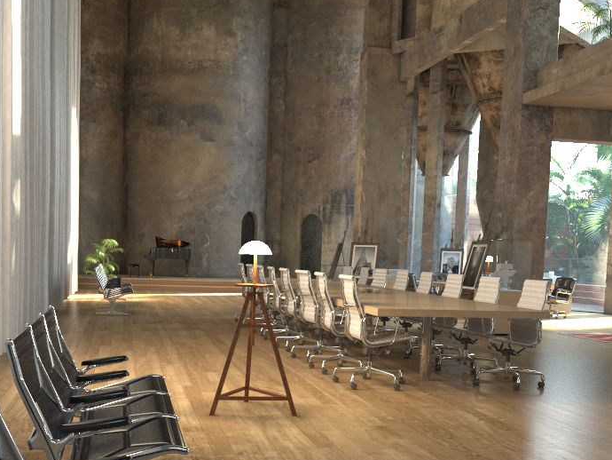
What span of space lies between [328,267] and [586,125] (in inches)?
551

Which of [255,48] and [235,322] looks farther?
[255,48]

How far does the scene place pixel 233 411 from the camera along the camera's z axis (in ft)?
18.8

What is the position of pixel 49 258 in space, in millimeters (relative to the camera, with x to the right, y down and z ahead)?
(-4579, 506, 13732)

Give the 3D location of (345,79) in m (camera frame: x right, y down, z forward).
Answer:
(1.31, -5.02, 27.23)

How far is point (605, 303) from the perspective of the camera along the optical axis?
19123mm

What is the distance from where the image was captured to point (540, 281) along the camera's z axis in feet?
24.8

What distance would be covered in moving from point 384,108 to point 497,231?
7139mm

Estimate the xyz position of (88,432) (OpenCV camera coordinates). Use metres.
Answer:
(-0.84, 0.78, 2.91)

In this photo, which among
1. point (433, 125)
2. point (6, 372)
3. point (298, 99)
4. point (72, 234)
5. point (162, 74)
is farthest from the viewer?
point (298, 99)

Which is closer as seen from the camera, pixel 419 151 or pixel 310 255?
pixel 419 151

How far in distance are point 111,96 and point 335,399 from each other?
2168cm

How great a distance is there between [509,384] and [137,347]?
14.5ft

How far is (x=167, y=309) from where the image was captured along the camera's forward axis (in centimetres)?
1570

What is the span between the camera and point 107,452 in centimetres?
308

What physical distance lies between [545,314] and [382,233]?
13507mm

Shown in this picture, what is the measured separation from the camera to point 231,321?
44.4 ft

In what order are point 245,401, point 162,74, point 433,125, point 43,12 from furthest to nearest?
point 162,74 > point 433,125 > point 43,12 > point 245,401

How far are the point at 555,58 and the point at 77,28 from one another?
11.6 meters

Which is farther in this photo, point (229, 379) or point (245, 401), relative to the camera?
point (229, 379)

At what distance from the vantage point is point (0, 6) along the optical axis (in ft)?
25.2

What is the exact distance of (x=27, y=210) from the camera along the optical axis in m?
9.47

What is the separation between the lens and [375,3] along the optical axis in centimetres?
2065
